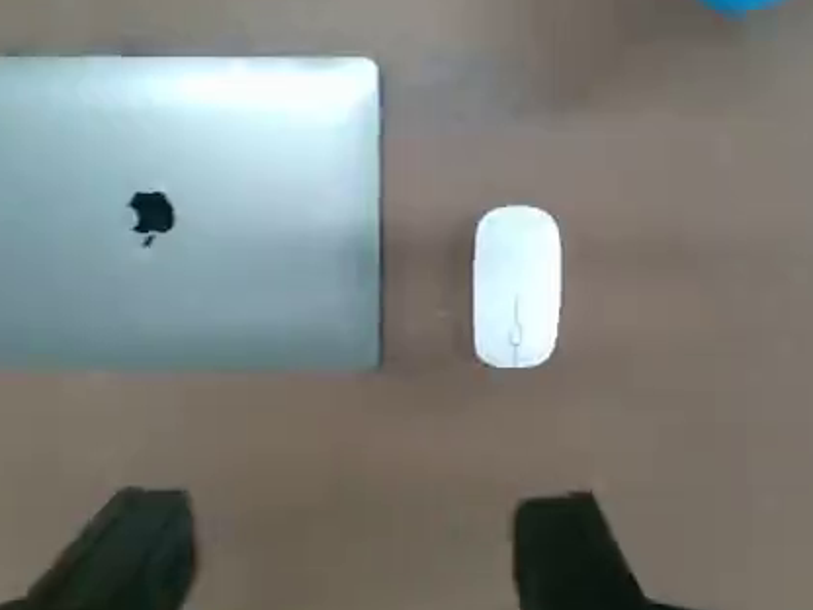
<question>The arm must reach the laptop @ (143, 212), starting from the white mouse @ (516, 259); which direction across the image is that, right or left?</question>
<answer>left</answer>
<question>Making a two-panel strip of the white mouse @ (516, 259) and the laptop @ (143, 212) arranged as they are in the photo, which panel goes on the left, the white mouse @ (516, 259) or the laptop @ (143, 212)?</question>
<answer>the laptop</answer>
